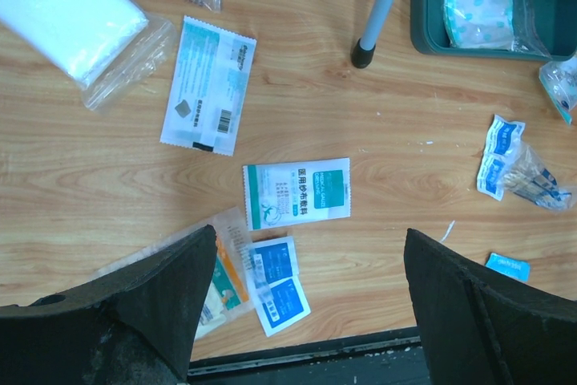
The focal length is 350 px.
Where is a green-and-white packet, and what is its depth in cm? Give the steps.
Pixel: (296, 192)
Endpoints: (245, 198), (350, 190)
Span in pixels = √((350 − 245)² + (198 − 190)²) = 105 px
Physical span ≈ 10.4 cm
Depth = focal length × physical span ÷ span in pixels = 350 × 10.4 ÷ 105 = 34.7 cm
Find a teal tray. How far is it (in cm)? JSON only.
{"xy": [556, 22], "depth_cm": 40.4}
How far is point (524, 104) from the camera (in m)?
0.413
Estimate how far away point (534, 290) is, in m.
0.086
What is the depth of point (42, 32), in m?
0.230
